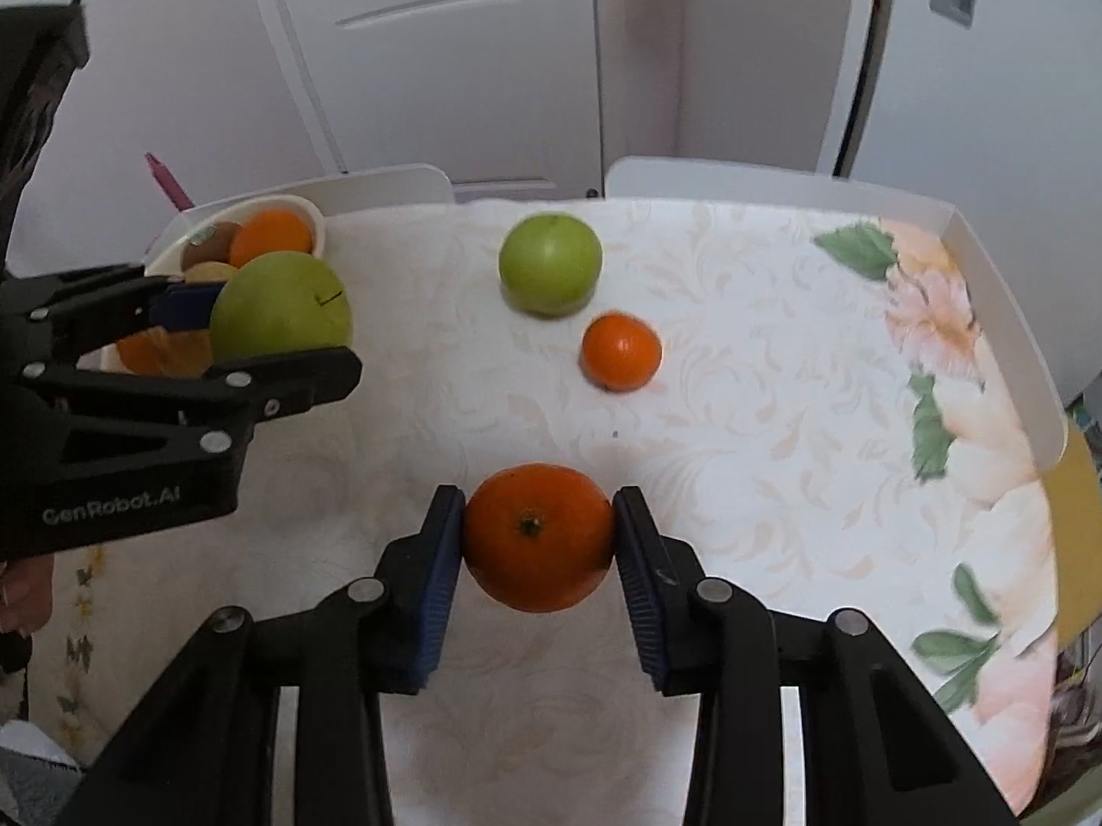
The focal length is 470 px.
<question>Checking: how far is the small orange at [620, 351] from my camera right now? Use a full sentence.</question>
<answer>The depth of the small orange at [620, 351] is 197 mm.</answer>
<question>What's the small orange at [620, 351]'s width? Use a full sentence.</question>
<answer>The span of the small orange at [620, 351] from edge to edge is 35 mm.</answer>
